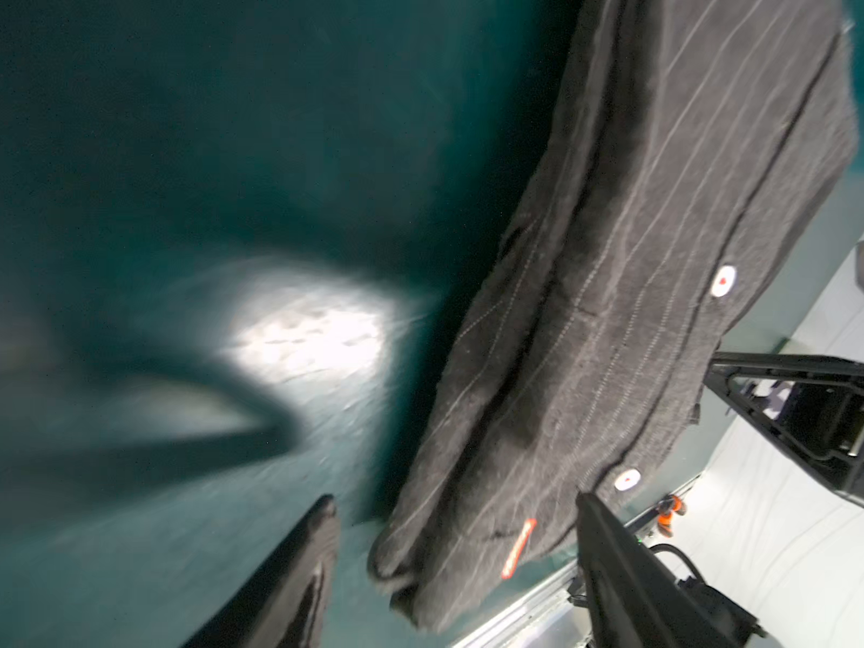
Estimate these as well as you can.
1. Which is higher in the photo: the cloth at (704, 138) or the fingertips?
the cloth at (704, 138)
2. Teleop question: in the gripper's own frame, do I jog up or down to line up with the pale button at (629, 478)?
down
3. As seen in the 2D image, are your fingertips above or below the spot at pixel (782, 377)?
below
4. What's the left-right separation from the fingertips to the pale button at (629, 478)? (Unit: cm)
right: 7.3
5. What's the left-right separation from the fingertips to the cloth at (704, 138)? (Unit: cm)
right: 6.9
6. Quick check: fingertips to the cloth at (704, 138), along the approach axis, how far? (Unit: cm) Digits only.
4.7
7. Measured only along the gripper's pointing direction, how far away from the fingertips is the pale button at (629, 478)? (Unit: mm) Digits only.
45
